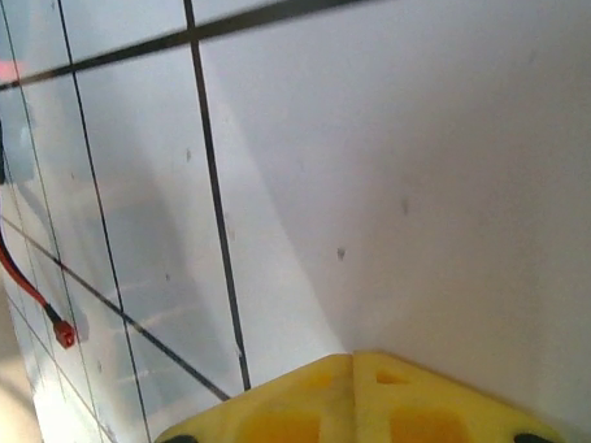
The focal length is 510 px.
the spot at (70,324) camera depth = 32.1 cm
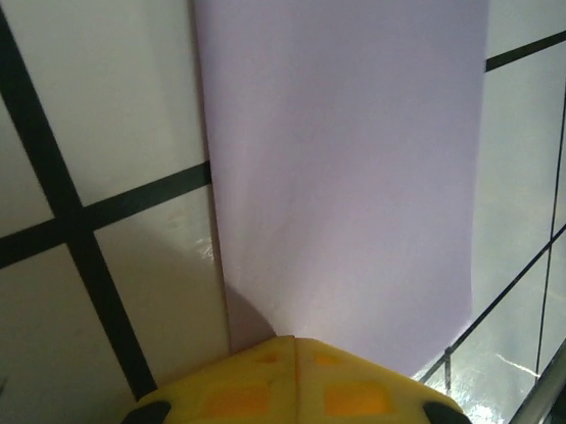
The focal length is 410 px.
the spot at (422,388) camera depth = 6.8 cm
